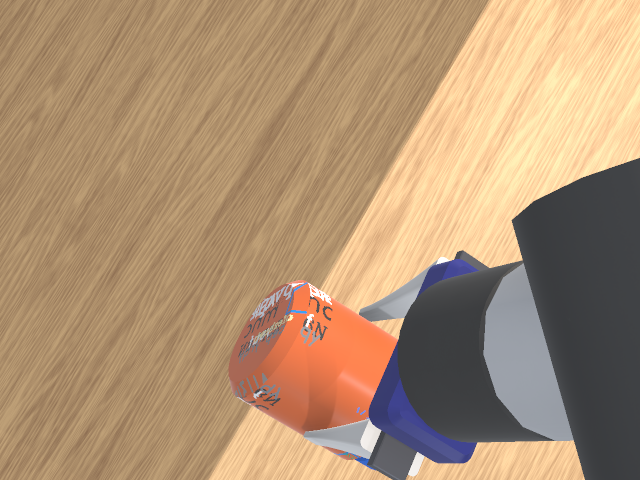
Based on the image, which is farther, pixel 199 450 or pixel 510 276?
pixel 199 450

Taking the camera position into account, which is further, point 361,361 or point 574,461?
point 574,461

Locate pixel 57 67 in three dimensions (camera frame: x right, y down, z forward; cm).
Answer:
(-44.0, -28.9, 200.0)

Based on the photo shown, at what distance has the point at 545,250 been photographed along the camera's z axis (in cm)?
40.7

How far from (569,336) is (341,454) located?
26.8 centimetres

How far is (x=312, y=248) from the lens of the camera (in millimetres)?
1915

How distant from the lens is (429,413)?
512mm

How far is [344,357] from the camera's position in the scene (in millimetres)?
616

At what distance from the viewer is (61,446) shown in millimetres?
1847

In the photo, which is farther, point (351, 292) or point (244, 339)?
point (351, 292)

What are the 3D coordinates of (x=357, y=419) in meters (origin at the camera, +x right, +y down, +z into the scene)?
(0.020, 0.094, 0.622)

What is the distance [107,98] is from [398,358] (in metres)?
1.54

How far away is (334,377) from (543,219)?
23.2cm

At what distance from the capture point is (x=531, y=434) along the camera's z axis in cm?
47.1

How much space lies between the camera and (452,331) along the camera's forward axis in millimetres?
484

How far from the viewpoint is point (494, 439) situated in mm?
502

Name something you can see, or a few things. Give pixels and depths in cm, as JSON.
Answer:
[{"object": "jar", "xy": [309, 361], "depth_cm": 60.8}]

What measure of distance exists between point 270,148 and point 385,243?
3.165 feet
